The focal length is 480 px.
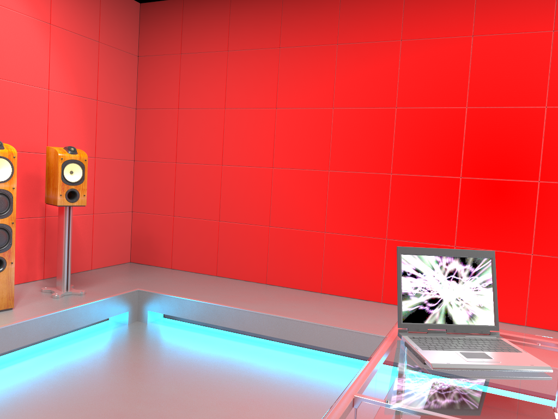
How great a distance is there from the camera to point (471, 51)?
3.42 m

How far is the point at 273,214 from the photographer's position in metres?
4.11

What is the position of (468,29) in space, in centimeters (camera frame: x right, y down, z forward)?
(134, -127, 342)

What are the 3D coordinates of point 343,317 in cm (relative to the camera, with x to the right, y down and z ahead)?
(44, 74, 329)

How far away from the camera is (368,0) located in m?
3.71

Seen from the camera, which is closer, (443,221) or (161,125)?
(443,221)

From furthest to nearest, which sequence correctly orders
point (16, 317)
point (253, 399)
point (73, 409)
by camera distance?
point (16, 317), point (253, 399), point (73, 409)

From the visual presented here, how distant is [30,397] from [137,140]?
9.11 ft

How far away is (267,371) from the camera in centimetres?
293

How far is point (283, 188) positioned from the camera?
406cm

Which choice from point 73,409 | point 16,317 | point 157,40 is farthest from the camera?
point 157,40

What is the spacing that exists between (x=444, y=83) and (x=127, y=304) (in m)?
2.85

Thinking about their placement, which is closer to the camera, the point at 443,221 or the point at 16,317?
the point at 16,317

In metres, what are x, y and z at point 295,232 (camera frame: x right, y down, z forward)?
(0.13, 0.19, 4.03)

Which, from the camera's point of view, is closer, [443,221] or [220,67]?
[443,221]

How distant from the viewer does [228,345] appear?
334cm

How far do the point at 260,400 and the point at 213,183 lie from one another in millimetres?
2241

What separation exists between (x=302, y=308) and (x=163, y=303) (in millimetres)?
1046

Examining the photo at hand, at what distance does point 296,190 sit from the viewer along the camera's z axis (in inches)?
158

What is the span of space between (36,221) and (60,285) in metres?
0.62

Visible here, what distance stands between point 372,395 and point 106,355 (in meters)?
2.36

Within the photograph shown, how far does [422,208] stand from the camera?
3599 mm

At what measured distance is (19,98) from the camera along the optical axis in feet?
11.7
